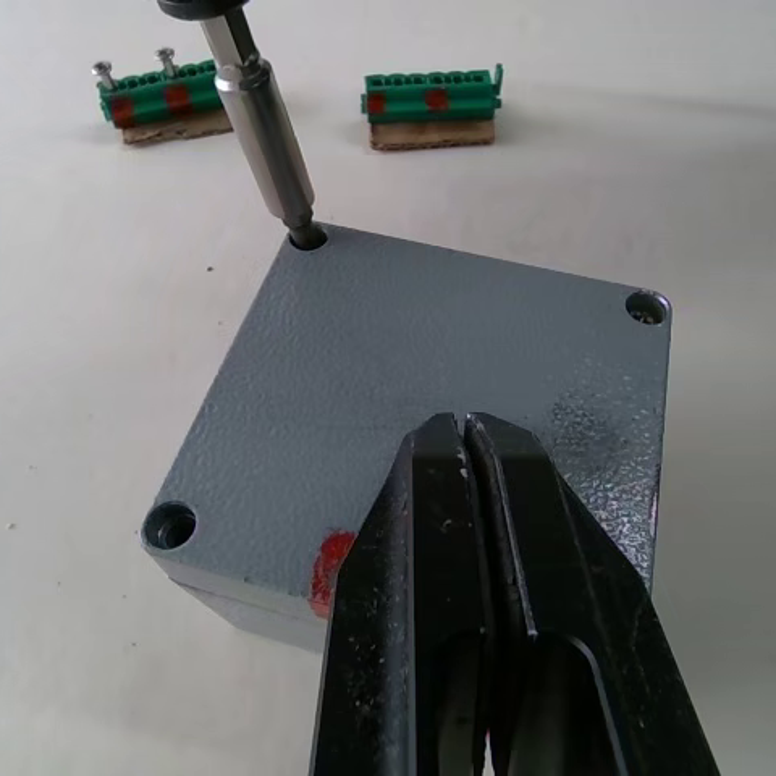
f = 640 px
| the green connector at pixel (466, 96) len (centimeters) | 5 |
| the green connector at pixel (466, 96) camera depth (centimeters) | 23 |
